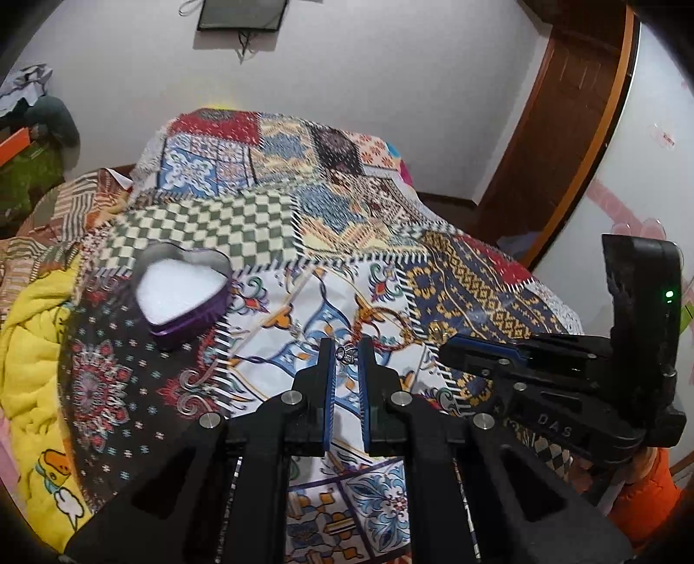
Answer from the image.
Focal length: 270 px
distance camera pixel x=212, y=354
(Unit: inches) Estimated at 7.4 in.
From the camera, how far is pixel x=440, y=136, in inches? The camera is 63.7 in from pixel x=440, y=136.
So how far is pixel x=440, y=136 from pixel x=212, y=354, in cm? They're about 194.1 cm apart.
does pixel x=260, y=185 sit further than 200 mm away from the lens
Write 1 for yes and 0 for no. 1
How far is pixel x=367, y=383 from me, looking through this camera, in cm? Around 9.2 cm.
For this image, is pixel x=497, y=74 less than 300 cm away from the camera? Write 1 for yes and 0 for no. 1
